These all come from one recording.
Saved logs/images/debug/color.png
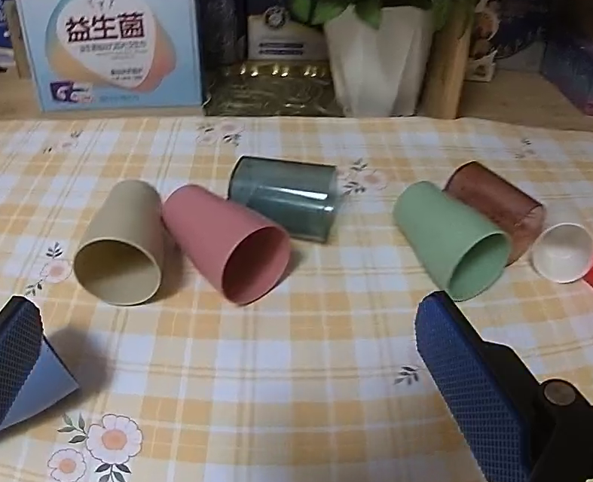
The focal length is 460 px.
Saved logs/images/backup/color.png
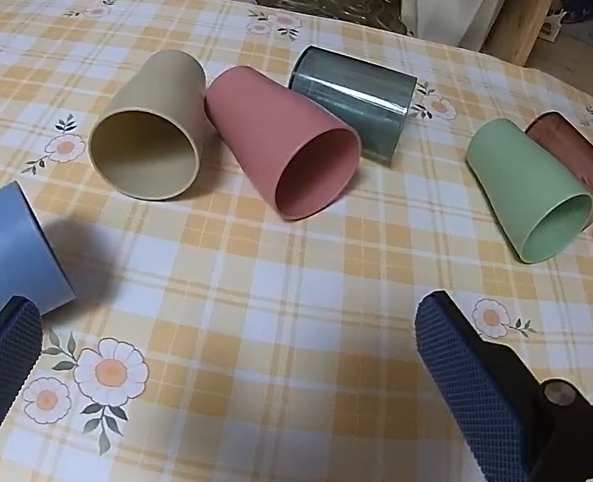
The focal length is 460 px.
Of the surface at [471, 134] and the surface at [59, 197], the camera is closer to the surface at [59, 197].
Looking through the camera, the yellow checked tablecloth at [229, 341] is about 25.6 cm away.
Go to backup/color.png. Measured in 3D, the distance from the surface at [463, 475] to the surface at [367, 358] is 9.5 cm.
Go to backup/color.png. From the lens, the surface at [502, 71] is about 51.2 cm away.
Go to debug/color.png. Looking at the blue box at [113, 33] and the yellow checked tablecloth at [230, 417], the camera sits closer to the yellow checked tablecloth.
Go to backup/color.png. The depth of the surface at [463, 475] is 23.2 cm.
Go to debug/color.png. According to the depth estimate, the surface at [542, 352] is 35.7 cm from the camera.
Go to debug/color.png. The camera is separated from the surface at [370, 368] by 34.7 cm.
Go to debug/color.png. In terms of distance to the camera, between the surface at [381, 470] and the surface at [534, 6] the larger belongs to the surface at [534, 6].
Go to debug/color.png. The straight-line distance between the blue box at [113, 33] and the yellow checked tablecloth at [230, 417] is 55.2 cm.
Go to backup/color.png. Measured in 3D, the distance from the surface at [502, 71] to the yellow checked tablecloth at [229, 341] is 47.0 cm.
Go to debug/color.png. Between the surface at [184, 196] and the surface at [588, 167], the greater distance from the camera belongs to the surface at [588, 167].
